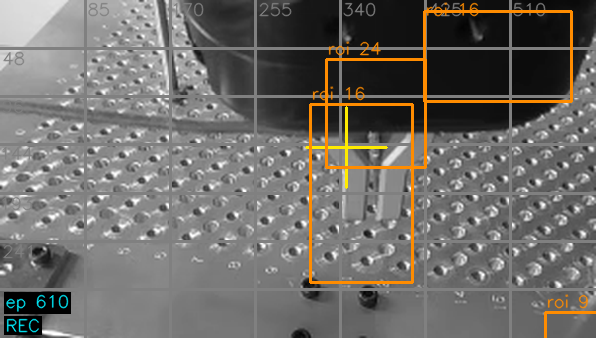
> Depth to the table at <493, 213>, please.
About 0.35 metres.
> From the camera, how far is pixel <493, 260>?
Maybe 0.33 metres.
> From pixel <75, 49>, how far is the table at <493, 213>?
Approximately 0.34 metres.
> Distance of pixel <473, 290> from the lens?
I'd estimate 0.31 metres.
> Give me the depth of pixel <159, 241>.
Roughly 0.33 metres from the viewpoint.
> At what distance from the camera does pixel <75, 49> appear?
Estimated at 0.48 metres.
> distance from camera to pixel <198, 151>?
Its depth is about 0.39 metres.
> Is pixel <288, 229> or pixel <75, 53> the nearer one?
It looks like pixel <288, 229> is nearer.
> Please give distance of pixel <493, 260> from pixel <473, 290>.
Roughly 0.03 metres.
